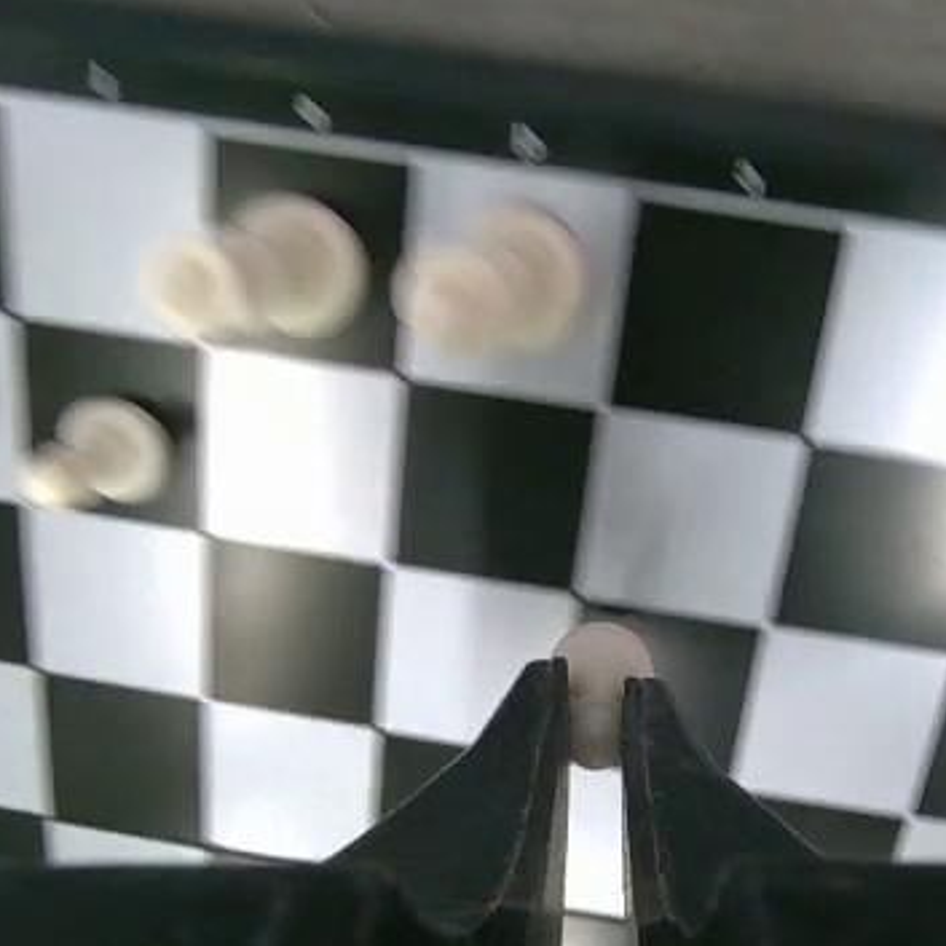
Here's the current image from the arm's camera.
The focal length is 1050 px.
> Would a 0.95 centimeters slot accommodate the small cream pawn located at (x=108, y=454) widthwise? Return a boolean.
False
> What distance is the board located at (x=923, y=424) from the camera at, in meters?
0.158 meters.
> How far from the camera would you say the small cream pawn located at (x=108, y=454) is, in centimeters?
16.3 centimeters.
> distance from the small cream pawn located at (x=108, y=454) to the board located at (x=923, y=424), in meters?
0.126 meters.
